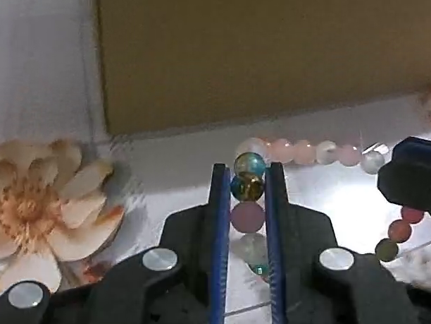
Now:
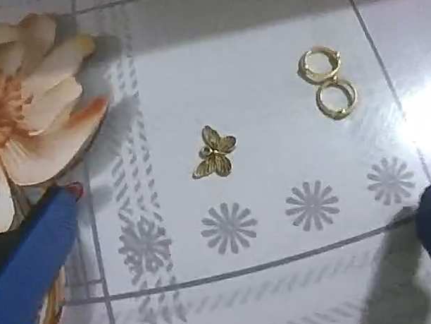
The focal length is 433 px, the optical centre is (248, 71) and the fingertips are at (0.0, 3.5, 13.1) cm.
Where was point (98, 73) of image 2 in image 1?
[117, 188]
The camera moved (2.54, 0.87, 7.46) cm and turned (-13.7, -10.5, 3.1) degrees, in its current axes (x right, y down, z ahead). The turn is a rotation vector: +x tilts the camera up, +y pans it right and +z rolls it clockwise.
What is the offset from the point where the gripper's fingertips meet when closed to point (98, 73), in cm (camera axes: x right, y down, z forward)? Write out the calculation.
Same point in image 1: (117, 188)
Lens distortion: large, but it has little effect on this depth
With the camera's turn undone = (117, 188) rotated by (13.7, 10.5, -3.1) degrees = (207, 84)
Shift in x = 207 - 98 = 109 px
Pixels from centre = 207 - 248 = -41 px
Depth = (focal length · move right - pixels from centre · move ahead) / shift = (433 · 2.54 - (-41) · 7.46) / 109 = (1099.82 - (-305.86)) / 109 = 1405.68 / 109 = 12.9 cm
Right of the camera ≈ -4.7 cm
Down from the camera ≈ 0.1 cm
Offset = (right, down, depth) - fingertips = (-4.7, 0.1, 12.9) - (0.0, 3.5, 13.1) = (-4.7, -3.4, -0.2) cm
Would the fingertips close on that exact spot? no
